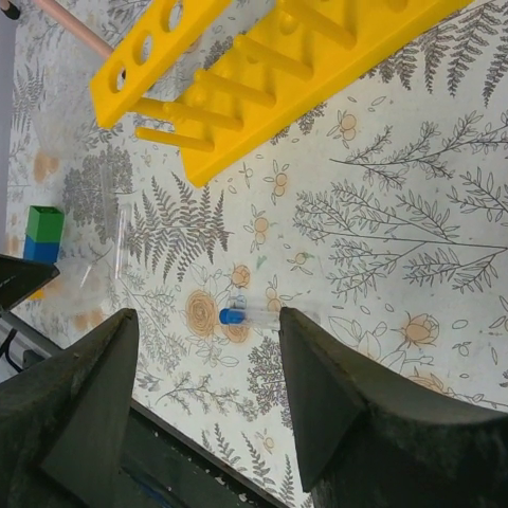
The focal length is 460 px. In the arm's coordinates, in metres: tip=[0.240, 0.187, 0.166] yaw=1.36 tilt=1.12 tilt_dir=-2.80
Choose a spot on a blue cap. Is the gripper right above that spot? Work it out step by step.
Blue cap: pixel (233, 316)
Where the gripper would land: (418, 290)
Gap right in the image ≈ -0.136 m
Gap up in the image ≈ -0.026 m
Image right, in the arm's axes = (cos(yaw), sin(yaw)) = (cos(1.36), sin(1.36)) = (0.209, 0.978)
Image up, in the arm's axes = (-sin(yaw), cos(yaw)) = (-0.978, 0.209)
Move = gap right × image right + gap up × image up = -0.136 × (0.209, 0.978) + (-0.026) × (-0.978, 0.209) = (-0.003, -0.138) m
New position = tip + move = (0.240, 0.187) + (-0.003, -0.138) = (0.237, 0.049) m
Distance to move = √((-0.003)² + (-0.138)²) = 0.138 m
Lined up (within 0.02 m)? 0.138 ≥ 0.02, so no
